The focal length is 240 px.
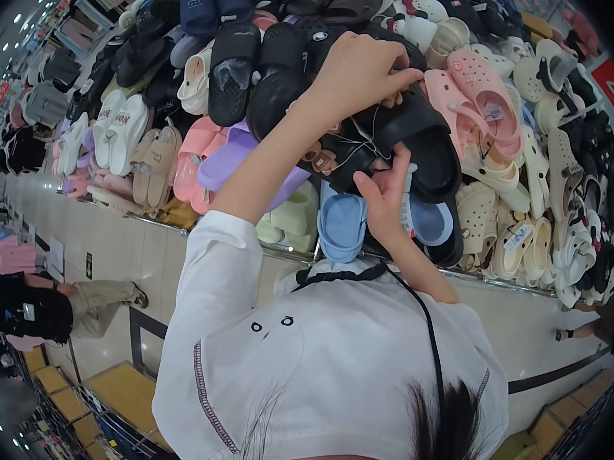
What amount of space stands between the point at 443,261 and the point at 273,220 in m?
0.404

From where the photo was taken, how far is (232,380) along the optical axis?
0.153 m

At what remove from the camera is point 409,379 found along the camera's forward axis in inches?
6.81

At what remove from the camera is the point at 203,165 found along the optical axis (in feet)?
1.425

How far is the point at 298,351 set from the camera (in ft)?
0.634

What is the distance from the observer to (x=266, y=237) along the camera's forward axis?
666mm

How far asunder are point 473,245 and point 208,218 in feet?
1.830

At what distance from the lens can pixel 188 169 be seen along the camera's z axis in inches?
21.86

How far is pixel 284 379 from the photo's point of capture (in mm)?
166

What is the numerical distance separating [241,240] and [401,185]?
0.640 feet

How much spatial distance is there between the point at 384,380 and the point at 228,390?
0.135 m

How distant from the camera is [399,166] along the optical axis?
0.241 metres

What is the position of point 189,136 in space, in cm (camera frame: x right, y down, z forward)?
(-30.6, -25.1, 53.2)

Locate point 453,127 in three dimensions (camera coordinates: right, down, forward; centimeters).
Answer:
(25.8, -17.6, 32.3)

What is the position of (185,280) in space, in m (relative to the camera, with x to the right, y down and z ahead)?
(-0.125, 0.053, 0.217)

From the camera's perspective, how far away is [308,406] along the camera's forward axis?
14.5 cm
